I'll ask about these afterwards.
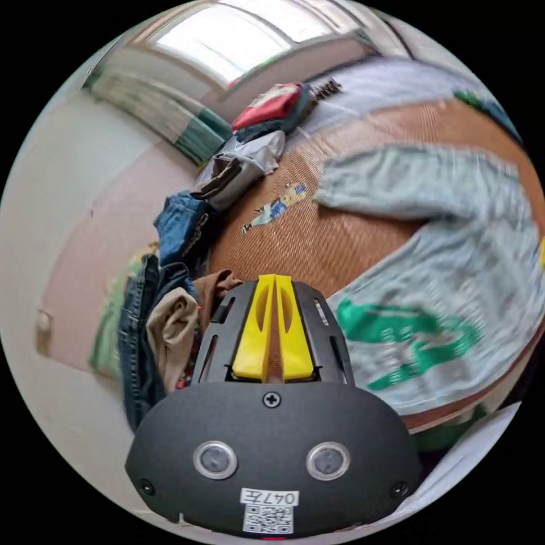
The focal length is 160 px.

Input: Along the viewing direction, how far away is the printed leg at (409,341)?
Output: From where the picture was taken, the printed leg at (409,341) is about 154 mm away.
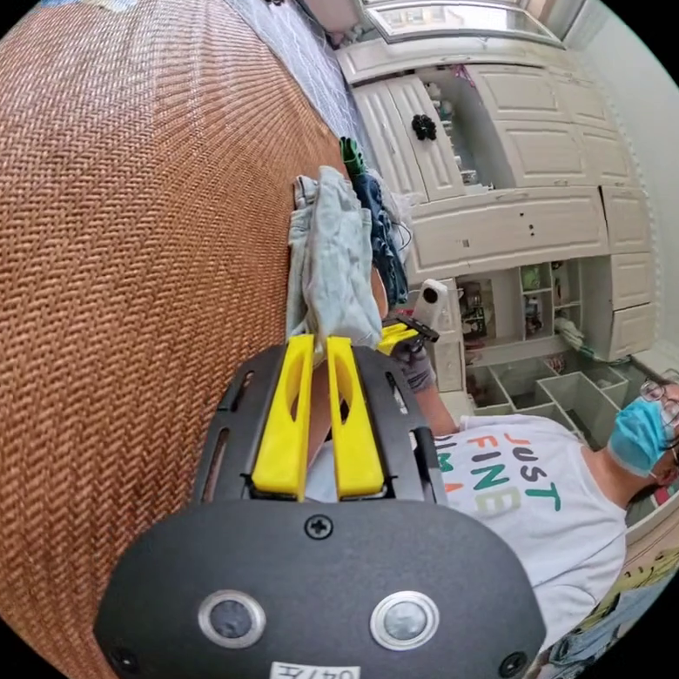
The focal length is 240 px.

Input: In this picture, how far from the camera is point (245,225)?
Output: The scene depth at point (245,225) is 194 mm.
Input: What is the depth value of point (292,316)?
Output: From the lens, point (292,316) is about 244 mm away.
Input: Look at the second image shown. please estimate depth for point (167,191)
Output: Along the camera's viewing axis, point (167,191) is 112 mm out.
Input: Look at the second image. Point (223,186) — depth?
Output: The distance between the lens and point (223,186) is 166 mm.
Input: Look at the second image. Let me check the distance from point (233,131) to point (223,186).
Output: distance from point (233,131) to point (223,186) is roughly 91 mm
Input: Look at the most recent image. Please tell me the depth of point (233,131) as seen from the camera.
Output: Relative to the camera, point (233,131) sits at a depth of 182 mm.
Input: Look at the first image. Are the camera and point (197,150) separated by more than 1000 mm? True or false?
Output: true
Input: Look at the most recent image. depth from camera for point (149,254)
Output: Looking through the camera, point (149,254) is about 101 mm away.
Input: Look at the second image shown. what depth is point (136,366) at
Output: Point (136,366) sits 90 mm from the camera.
